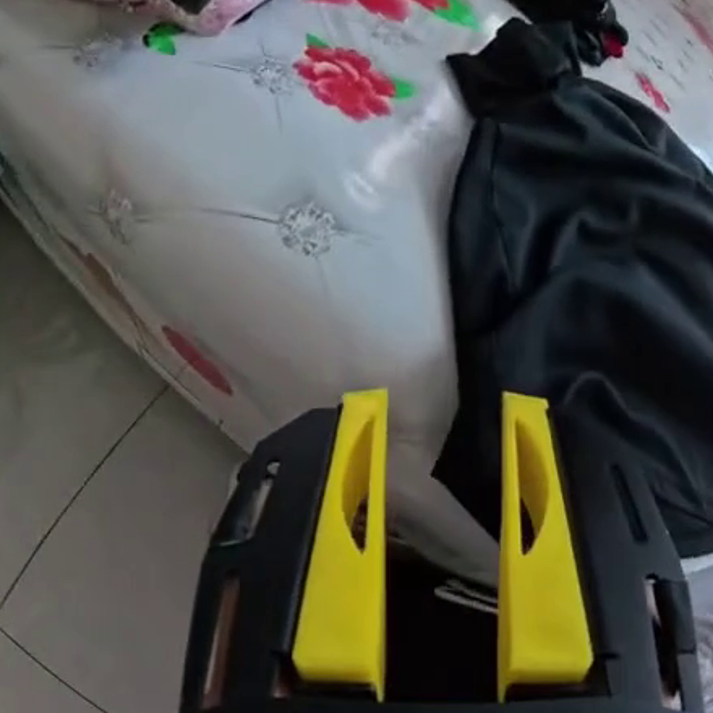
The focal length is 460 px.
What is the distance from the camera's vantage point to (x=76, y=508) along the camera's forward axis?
87.8 cm

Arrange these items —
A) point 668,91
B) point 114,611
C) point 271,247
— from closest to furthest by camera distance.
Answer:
point 271,247 < point 668,91 < point 114,611

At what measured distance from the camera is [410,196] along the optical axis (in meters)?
0.31

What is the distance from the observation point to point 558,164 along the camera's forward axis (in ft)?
1.07

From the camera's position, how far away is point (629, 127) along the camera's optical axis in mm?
368

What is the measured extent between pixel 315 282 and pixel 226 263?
54mm

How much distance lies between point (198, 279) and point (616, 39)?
0.67 meters

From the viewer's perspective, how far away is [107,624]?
0.81 meters

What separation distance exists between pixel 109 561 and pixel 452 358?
0.94 metres

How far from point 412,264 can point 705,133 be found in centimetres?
79.7

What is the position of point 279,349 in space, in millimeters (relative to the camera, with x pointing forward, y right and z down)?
(272, -46, -5)

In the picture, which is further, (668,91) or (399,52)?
(668,91)

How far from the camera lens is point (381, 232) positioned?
0.29 meters

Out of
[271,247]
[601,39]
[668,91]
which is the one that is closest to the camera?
[271,247]

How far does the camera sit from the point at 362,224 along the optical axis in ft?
0.93

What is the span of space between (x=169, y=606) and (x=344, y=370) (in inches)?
35.30

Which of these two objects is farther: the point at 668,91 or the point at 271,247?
the point at 668,91

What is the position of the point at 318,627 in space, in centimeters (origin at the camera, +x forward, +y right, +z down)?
(6.5, -0.8, 4.2)

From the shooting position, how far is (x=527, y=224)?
0.31 m

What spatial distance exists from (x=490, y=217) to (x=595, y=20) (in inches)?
17.83

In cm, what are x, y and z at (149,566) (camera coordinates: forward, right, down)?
(88.5, -46.4, 43.3)

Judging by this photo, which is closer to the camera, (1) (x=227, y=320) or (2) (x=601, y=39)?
(1) (x=227, y=320)

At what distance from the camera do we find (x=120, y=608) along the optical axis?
0.84m
